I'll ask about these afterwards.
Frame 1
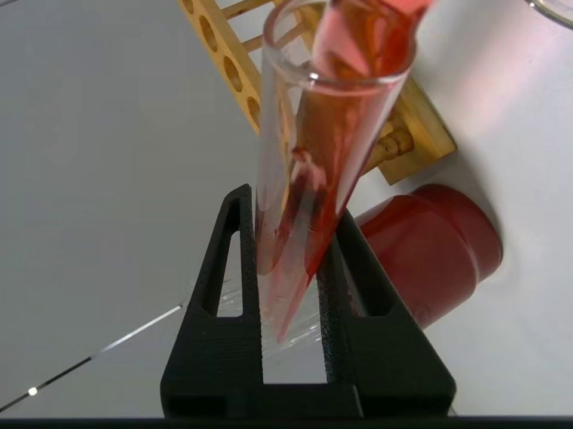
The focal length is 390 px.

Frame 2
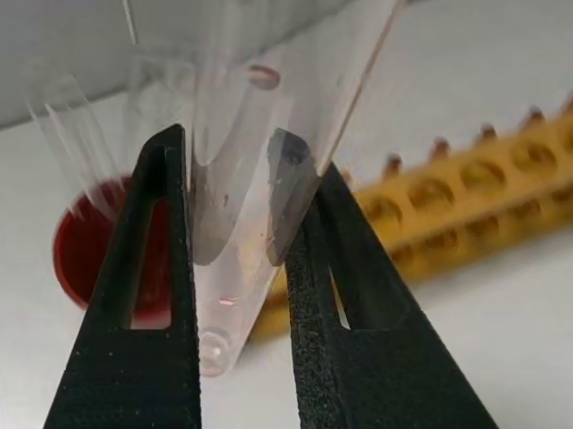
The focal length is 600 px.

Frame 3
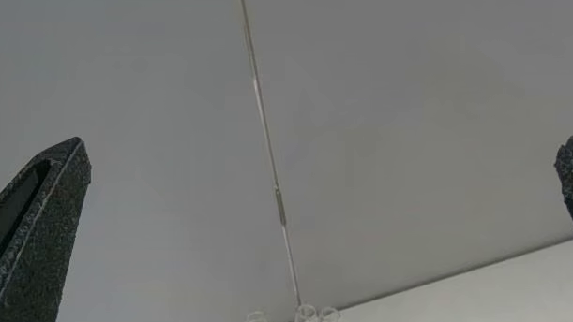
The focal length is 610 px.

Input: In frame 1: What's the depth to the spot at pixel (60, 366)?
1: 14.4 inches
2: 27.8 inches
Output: 1
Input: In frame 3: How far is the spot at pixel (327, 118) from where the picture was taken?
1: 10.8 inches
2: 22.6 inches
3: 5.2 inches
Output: 2
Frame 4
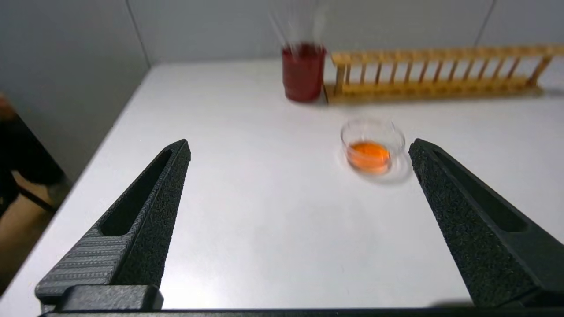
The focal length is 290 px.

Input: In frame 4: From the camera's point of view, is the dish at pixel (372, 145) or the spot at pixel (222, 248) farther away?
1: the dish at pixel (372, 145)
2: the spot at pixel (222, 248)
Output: 1
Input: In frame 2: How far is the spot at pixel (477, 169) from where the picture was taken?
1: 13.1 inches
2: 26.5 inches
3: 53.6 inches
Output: 1
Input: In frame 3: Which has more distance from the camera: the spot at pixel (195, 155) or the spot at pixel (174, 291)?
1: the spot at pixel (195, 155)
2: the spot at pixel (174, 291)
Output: 2
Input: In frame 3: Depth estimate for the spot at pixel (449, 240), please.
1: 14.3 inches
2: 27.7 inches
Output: 2
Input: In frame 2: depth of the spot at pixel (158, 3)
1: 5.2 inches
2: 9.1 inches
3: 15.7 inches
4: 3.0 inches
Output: 3
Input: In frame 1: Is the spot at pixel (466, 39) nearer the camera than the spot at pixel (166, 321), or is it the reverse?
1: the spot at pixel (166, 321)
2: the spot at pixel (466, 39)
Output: 2
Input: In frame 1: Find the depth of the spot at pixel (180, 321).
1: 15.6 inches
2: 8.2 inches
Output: 1
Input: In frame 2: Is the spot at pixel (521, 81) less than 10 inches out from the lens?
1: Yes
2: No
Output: 2
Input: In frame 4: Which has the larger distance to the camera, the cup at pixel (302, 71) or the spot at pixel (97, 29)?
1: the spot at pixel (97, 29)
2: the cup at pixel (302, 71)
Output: 1
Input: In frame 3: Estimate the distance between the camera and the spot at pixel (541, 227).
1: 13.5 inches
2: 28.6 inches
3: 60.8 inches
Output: 2
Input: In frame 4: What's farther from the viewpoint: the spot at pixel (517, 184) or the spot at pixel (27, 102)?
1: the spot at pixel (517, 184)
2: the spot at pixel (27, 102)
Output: 2
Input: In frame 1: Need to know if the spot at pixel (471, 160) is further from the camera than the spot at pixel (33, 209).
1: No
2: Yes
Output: 1
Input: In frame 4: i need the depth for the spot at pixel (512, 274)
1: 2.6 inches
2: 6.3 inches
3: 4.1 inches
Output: 1
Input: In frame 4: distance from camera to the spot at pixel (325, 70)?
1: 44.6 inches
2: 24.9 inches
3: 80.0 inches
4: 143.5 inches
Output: 2
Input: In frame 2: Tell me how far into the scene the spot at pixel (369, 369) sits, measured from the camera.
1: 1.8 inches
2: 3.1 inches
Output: 2
